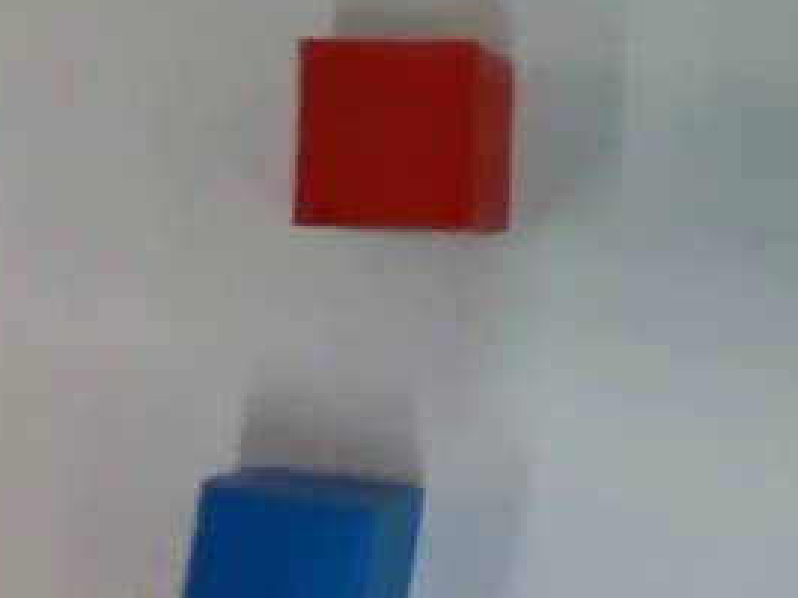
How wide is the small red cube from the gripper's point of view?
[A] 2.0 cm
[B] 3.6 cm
[B] 3.6 cm

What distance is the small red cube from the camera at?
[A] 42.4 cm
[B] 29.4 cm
[B] 29.4 cm

